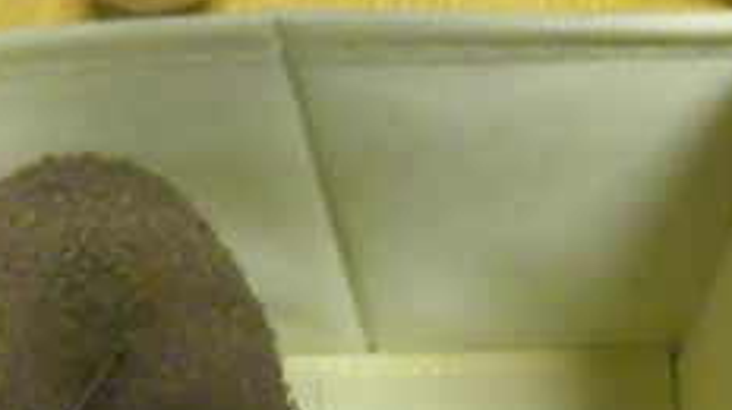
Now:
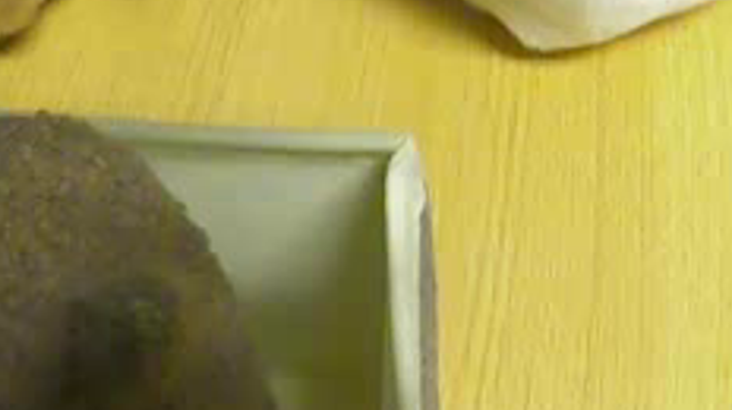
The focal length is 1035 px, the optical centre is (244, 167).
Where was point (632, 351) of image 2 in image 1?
out of view
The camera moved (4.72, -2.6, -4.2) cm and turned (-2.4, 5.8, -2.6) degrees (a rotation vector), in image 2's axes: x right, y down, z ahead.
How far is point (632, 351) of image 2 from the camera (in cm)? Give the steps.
Match in image 1: out of view, so can't triangulate
Depth ≈ 35.1 cm
